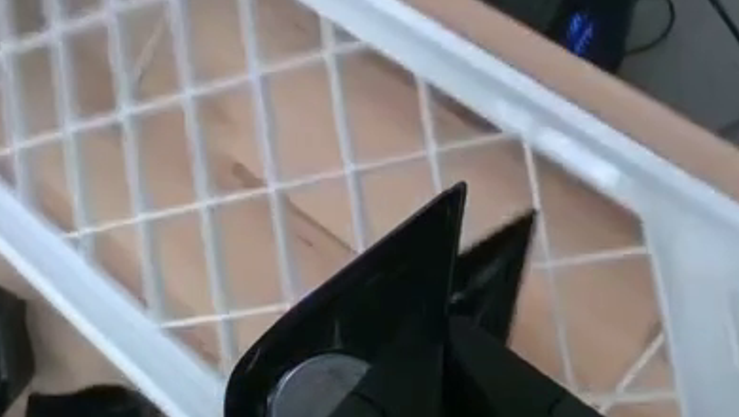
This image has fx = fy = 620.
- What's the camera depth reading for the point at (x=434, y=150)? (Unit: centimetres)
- 18.0 cm
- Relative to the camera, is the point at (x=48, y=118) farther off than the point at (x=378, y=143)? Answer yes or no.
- Yes
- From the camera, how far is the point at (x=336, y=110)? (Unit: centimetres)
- 19.4 cm
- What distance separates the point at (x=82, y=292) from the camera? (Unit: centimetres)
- 20.8 cm
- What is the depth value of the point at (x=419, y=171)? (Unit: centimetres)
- 18.5 cm
